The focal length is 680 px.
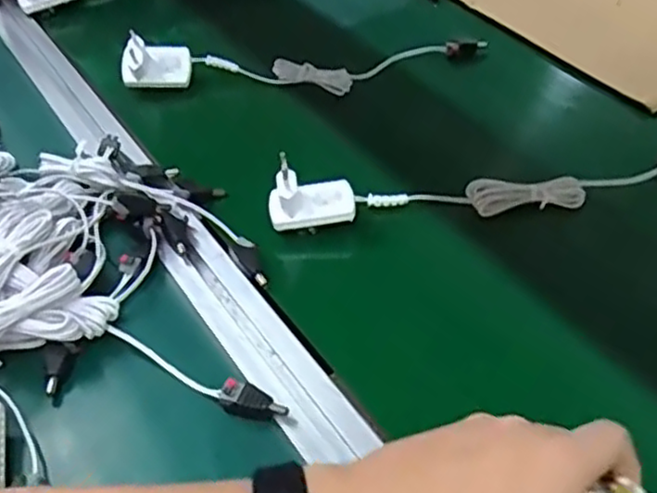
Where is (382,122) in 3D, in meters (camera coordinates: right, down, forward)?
(0.050, -0.114, 0.628)

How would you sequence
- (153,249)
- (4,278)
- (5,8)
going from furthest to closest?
(5,8)
(153,249)
(4,278)

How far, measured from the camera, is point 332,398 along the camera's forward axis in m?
0.391

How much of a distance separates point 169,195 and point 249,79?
0.192 metres

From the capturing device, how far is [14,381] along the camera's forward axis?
0.410 meters

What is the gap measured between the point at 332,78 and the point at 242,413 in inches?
13.63

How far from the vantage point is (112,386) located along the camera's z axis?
404mm

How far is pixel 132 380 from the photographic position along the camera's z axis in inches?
15.95

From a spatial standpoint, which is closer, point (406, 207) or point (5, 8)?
point (406, 207)

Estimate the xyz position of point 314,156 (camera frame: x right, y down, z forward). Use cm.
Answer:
(-1.3, -8.6, 64.7)

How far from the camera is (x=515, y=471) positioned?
275mm

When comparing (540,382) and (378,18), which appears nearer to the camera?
(540,382)

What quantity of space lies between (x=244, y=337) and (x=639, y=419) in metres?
0.296

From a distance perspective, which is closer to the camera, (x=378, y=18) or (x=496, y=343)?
(x=496, y=343)

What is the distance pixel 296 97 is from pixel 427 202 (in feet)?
0.634

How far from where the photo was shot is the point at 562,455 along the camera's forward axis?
0.282 m

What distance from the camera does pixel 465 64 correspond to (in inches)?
25.81

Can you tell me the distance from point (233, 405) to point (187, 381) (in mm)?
36

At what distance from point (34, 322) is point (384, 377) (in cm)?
23.8

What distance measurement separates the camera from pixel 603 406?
0.502 meters

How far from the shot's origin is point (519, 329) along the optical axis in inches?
20.10

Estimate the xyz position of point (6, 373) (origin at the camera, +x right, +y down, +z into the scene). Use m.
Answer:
(-0.195, 0.077, 0.413)

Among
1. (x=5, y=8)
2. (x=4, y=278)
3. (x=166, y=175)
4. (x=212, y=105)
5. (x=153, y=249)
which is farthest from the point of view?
(x=5, y=8)
